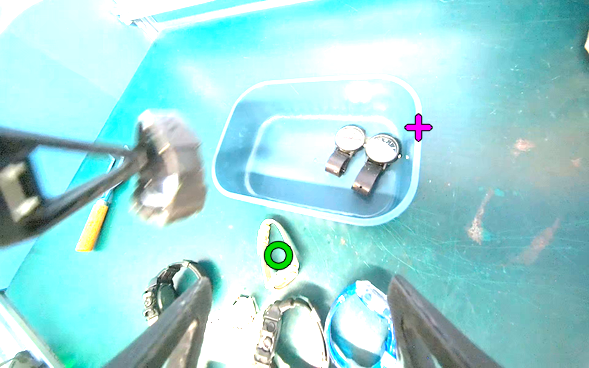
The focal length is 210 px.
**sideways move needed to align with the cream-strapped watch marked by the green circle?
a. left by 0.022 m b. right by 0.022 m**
a

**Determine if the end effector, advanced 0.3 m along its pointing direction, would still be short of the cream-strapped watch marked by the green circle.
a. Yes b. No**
b

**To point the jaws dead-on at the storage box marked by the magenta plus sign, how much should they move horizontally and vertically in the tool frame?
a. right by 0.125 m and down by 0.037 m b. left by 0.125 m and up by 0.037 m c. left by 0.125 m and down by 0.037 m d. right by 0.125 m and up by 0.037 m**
d

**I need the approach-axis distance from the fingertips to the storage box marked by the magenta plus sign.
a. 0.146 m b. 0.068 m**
a

